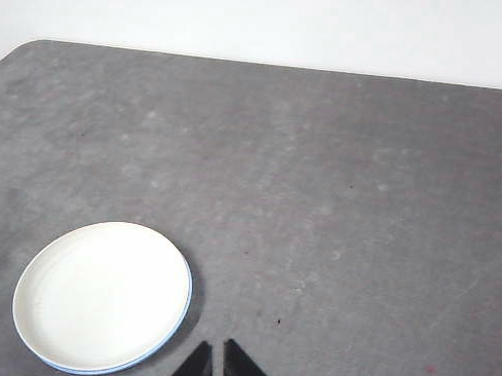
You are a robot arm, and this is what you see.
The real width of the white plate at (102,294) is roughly 0.198 metres.
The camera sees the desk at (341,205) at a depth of 0.622 metres.
